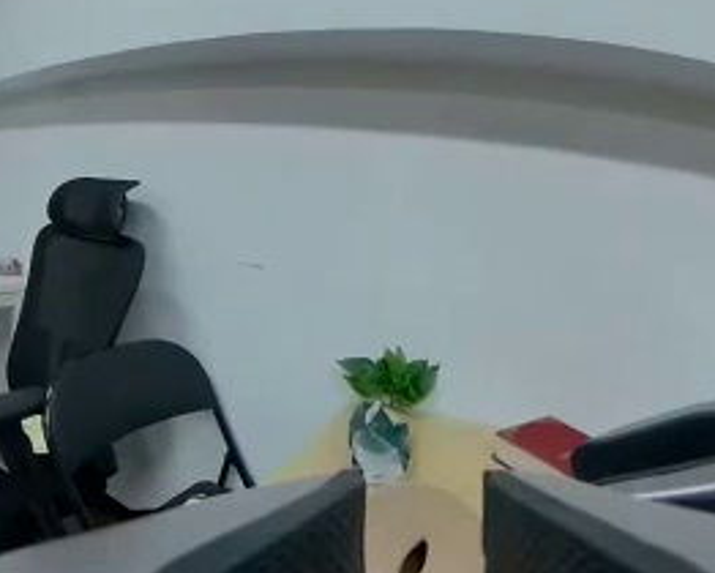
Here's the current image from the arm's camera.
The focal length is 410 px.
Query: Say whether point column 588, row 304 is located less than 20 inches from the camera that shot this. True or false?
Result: false
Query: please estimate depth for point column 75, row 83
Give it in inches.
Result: ~49 inches
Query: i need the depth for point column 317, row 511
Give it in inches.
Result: ~4 inches
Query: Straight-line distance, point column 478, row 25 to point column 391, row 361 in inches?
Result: ~27 inches
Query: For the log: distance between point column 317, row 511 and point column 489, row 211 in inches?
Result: ~31 inches
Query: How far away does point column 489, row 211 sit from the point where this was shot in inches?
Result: ~31 inches
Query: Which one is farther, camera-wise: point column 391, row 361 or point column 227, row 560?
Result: point column 391, row 361
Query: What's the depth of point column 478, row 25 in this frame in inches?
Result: ~24 inches
